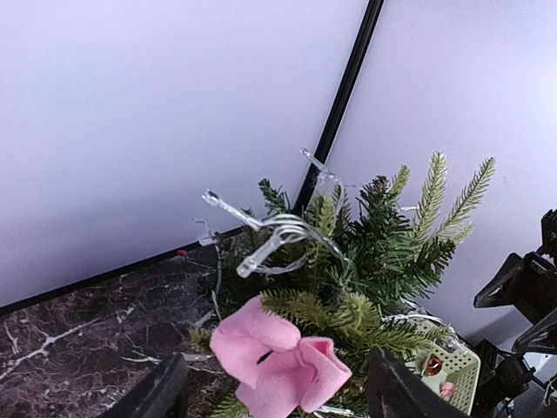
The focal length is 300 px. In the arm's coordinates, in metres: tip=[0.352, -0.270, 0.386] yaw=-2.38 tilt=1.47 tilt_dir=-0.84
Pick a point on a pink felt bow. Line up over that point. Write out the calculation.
Pink felt bow: at (302, 374)
Where the gripper would land: below the picture
Error right in the picture: about 0.040 m
Error up in the picture: about 0.045 m
Picture right, in the arm's axes = (cos(yaw), sin(yaw)) = (cos(-2.38), sin(-2.38)) = (-0.724, -0.690)
Picture up, in the arm's axes = (-sin(yaw), cos(yaw)) = (0.690, -0.724)
Move = error right * picture right + error up * picture up = 0.040 * (-0.724, -0.690) + 0.045 * (0.690, -0.724) = (0.002, -0.060) m
Target = tip + move = (0.352, -0.270) + (0.002, -0.060) = (0.354, -0.330) m
Distance to move = sqrt(0.002^2 + (-0.060)^2) = 0.060 m
Already lined up (within 0.02 m)? 0.060 >= 0.02, so no
